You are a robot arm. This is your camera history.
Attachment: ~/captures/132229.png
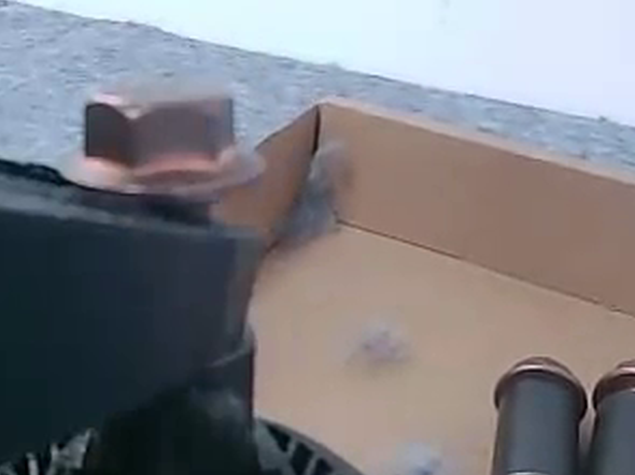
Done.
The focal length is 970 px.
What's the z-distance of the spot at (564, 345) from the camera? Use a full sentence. The image puts the spot at (564, 345) at a depth of 10 inches.
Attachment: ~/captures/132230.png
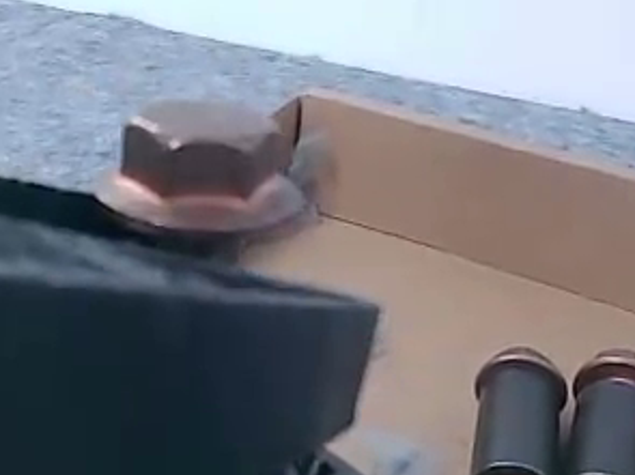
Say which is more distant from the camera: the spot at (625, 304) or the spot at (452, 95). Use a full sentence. Given the spot at (625, 304) and the spot at (452, 95), the farther one from the lens is the spot at (452, 95).
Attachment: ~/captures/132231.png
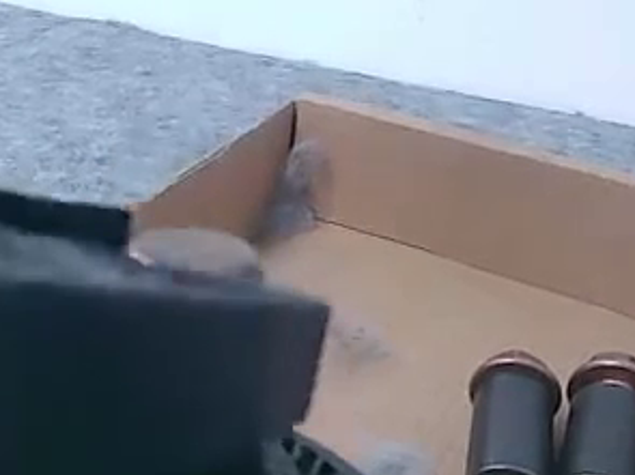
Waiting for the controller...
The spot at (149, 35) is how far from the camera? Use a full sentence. The z-distance from the camera to the spot at (149, 35) is 18 inches.
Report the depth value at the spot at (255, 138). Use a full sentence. The image puts the spot at (255, 138) at a depth of 11 inches.
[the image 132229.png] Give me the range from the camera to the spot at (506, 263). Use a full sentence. The camera is separated from the spot at (506, 263) by 11 inches.
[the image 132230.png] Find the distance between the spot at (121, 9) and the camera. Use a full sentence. Looking through the camera, the spot at (121, 9) is about 18 inches away.
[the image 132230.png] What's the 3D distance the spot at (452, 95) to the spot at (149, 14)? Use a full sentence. Between the spot at (452, 95) and the spot at (149, 14), the distance is 6 inches.
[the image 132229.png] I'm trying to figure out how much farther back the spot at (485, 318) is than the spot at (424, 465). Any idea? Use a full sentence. The spot at (485, 318) is farther from the camera than the spot at (424, 465) by 2 inches.
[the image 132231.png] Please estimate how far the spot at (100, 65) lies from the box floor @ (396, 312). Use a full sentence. A string stretched from the spot at (100, 65) to the box floor @ (396, 312) would measure 8 inches.
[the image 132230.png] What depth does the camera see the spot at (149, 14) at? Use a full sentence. The spot at (149, 14) is at a depth of 18 inches.
